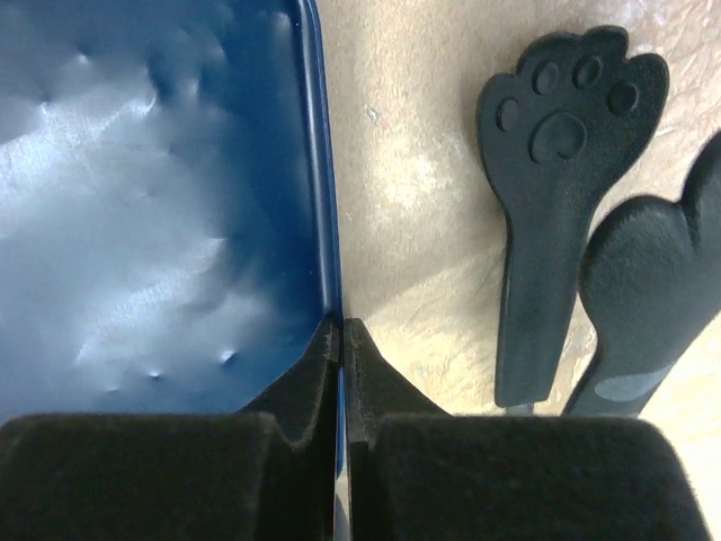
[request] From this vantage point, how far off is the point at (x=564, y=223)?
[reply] 134 mm.
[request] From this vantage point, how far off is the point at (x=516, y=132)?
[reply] 121 mm.
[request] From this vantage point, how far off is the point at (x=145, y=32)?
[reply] 104 mm.
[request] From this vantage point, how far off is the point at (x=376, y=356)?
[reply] 109 mm.
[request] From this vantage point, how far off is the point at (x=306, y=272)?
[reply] 142 mm.
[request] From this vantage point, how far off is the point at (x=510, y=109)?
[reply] 115 mm.
